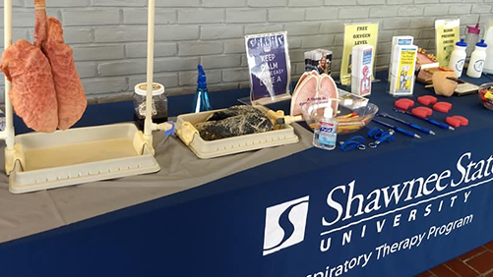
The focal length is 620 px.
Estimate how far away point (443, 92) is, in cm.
220.5
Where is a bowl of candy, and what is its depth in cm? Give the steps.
Pixel: (344, 112)
Edge pixels: (303, 114), (377, 111)
Apparent size = sqrt((377 - 303)^2 + (114 - 111)^2) = 74 px
Actual size: about 22.6 cm
Depth = focal length * actual size / apparent size = 620 * 22.6 / 74 = 189.4 cm
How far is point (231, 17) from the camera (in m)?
2.07
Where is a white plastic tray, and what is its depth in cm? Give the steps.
Pixel: (79, 156)
Edge pixels: (8, 166), (152, 148)
Apparent size = sqrt((152 - 8)^2 + (166 - 148)^2) = 145 px
Actual size: about 35.7 cm
Depth = focal length * actual size / apparent size = 620 * 35.7 / 145 = 152.6 cm
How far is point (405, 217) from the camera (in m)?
1.93
